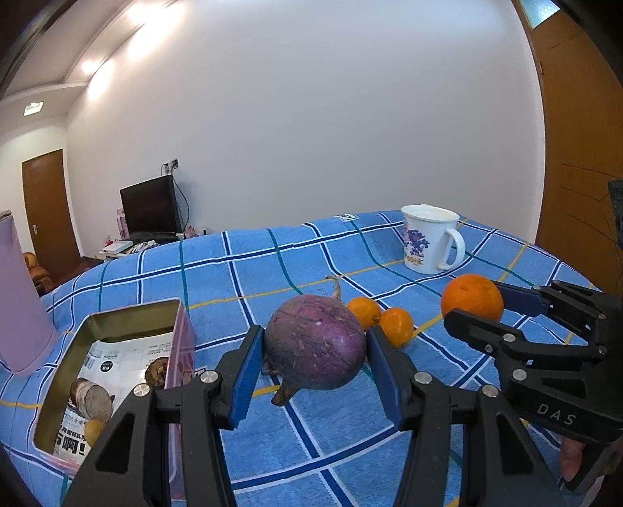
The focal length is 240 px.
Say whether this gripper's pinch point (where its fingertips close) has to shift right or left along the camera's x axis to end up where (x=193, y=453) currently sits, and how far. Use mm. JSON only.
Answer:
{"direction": "left", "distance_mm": 31}

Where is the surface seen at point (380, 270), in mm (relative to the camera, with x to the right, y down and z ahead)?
(106, 3, 376)

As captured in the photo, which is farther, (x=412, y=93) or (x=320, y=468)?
(x=412, y=93)

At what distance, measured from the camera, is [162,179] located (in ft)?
4.61

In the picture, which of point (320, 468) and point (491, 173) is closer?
point (320, 468)

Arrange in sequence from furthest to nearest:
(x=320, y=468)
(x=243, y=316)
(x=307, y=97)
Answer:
(x=307, y=97)
(x=243, y=316)
(x=320, y=468)

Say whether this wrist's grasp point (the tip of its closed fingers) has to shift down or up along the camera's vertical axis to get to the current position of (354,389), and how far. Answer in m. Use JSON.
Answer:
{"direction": "down", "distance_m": 0.066}

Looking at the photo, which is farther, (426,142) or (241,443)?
(426,142)

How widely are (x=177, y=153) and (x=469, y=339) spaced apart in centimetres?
195.9

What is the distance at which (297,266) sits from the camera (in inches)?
14.87

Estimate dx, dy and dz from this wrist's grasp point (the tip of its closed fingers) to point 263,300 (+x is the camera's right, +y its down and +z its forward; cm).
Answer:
(-6.7, 0.7, 18.0)

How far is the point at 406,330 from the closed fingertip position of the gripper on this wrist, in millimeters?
125

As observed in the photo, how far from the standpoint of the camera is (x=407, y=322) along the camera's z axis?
0.22m

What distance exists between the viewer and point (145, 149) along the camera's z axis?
58.71 inches

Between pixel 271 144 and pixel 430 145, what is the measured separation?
90.2cm

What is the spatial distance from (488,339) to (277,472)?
0.501 feet

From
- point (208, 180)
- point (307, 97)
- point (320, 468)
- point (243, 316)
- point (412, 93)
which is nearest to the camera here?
point (320, 468)

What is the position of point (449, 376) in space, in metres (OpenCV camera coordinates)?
(0.123, 0.098, 0.177)

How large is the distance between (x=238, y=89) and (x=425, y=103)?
3.660 ft

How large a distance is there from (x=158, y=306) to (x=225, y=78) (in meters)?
1.62

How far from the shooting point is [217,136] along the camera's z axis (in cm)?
131.8

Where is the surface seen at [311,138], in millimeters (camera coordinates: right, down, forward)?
(-17, -725, 1198)

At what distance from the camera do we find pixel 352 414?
6.25 inches

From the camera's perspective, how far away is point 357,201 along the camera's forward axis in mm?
1289

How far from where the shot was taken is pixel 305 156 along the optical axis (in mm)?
1254

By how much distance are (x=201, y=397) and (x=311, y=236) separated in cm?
35.4

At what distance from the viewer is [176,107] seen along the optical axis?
1.28m
